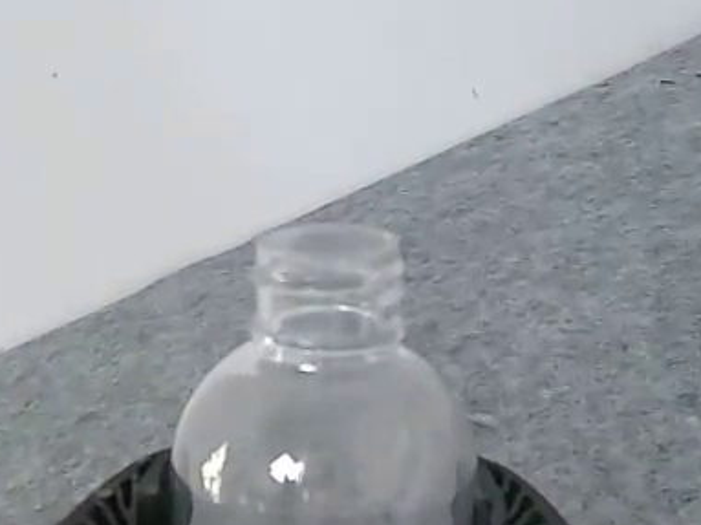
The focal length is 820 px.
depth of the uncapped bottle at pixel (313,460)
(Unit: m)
about 0.112 metres
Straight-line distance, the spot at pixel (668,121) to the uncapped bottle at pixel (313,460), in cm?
about 44.5 centimetres
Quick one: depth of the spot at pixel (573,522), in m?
about 0.281 metres
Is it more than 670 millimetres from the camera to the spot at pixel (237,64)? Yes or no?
no
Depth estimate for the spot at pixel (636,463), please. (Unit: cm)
about 29.6 centimetres
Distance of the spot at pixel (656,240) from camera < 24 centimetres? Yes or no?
no
